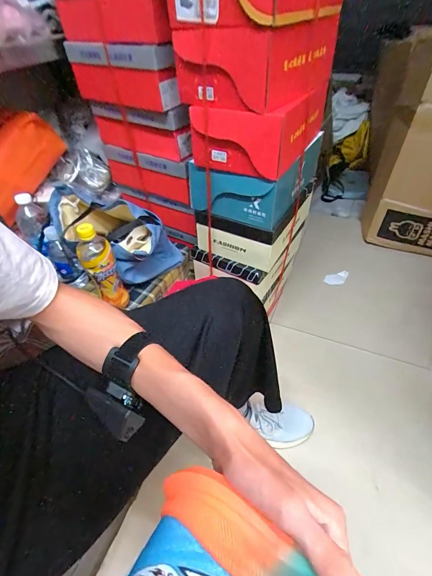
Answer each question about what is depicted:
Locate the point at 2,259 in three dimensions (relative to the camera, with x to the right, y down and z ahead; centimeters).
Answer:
(-20.0, -2.6, 27.3)

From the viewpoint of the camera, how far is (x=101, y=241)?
0.61 meters

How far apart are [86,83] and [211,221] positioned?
484 millimetres

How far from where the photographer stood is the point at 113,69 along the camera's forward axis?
2.161 feet

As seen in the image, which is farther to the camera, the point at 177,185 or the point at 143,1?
the point at 177,185

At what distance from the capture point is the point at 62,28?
0.70 metres

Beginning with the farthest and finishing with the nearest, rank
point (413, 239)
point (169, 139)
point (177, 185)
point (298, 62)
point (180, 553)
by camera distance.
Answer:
point (413, 239)
point (177, 185)
point (169, 139)
point (298, 62)
point (180, 553)

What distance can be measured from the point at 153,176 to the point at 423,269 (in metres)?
1.13

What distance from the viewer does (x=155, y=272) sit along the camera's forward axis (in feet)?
2.53

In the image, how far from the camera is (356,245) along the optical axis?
1373 mm

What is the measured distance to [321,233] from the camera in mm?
1422

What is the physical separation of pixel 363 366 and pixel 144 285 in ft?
2.33

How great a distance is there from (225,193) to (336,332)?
914 millimetres

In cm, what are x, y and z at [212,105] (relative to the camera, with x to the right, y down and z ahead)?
(-0.6, -34.3, 55.0)

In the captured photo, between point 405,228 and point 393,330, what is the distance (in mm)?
410

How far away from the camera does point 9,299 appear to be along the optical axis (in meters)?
0.29

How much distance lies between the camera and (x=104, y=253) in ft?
1.97

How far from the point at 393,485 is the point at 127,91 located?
1.14 metres

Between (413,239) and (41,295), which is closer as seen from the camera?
(41,295)

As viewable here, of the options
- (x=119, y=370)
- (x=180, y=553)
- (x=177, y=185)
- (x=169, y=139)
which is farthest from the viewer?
(x=177, y=185)

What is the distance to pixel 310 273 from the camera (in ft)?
4.68

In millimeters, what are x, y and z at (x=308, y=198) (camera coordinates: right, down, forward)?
(244, -237, 772)

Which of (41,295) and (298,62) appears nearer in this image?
(41,295)
